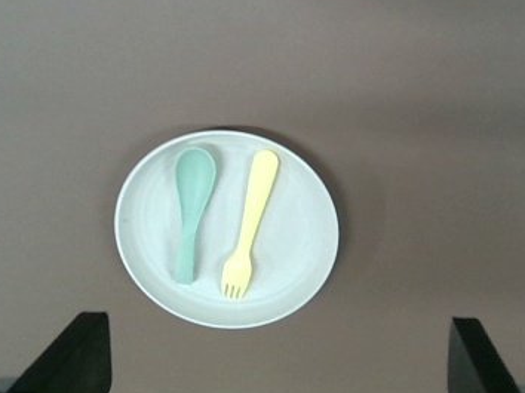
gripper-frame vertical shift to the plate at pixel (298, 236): down: 6.6 centimeters
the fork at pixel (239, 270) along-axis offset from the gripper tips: 36.2 centimeters
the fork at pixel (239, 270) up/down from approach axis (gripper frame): down: 9.8 centimeters
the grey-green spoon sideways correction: left: 9.6 centimeters
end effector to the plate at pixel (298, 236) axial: 36.2 centimeters
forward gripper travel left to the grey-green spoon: 34.0 centimeters
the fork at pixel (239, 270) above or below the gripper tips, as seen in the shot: above
